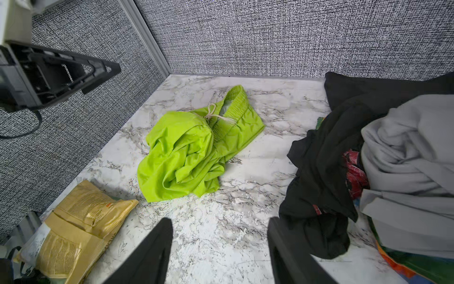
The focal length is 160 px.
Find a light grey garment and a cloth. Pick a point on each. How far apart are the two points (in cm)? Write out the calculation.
Light grey garment: at (407, 151), depth ≈ 20.9 cm
Cloth: at (193, 143), depth ≈ 35.1 cm
Offset across the image ≈ 30.8 cm
Depth offset = 35.1 − 20.9 = 14.2 cm
Distance = √(offset across the image² + depth offset²) = √(30.8² + 14.2²) = 33.9 cm
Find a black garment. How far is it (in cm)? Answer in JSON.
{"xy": [361, 99], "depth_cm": 30.1}
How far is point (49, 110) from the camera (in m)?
0.528
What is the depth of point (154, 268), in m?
0.074
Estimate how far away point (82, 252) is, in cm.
31.3
